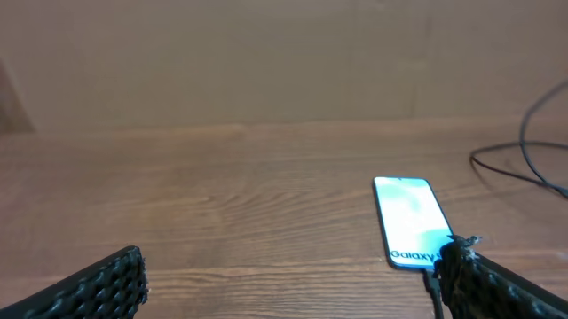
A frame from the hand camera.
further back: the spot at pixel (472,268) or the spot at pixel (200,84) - The spot at pixel (200,84).
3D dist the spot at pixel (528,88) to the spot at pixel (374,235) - 56.6 cm.
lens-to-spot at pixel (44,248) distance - 32.5 cm.
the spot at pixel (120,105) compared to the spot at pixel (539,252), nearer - The spot at pixel (539,252).
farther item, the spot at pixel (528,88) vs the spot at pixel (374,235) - The spot at pixel (528,88).
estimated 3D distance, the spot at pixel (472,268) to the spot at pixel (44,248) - 41.3 cm.
